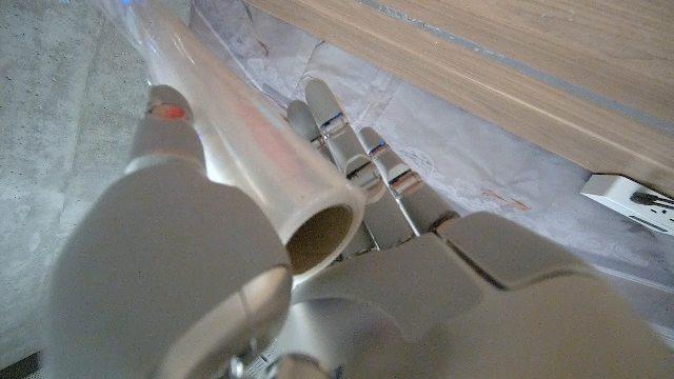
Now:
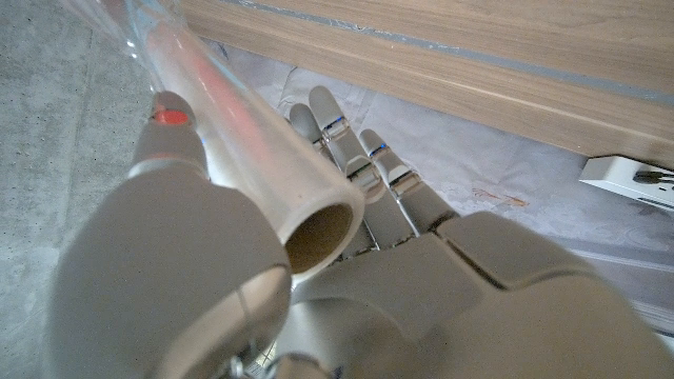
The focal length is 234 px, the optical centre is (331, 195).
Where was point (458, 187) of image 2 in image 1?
[468, 185]
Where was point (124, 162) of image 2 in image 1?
[133, 114]
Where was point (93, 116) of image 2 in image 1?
[105, 62]
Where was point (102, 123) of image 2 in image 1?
[114, 71]
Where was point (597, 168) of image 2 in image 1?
[599, 184]
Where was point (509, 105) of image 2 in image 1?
[533, 115]
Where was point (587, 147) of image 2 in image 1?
[593, 164]
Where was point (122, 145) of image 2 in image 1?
[132, 96]
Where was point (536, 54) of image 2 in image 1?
[577, 75]
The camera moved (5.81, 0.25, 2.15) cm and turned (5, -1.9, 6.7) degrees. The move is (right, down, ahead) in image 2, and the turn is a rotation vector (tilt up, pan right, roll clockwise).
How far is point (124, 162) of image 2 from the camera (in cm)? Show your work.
In image 1: (133, 114)
Lens distortion: small, but non-square pixels can throw off triangulation
Depth by eye ~ 91.5 cm
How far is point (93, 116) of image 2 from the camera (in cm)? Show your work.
In image 1: (105, 62)
Lens distortion: small, but non-square pixels can throw off triangulation
Depth by eye ~ 78.2 cm
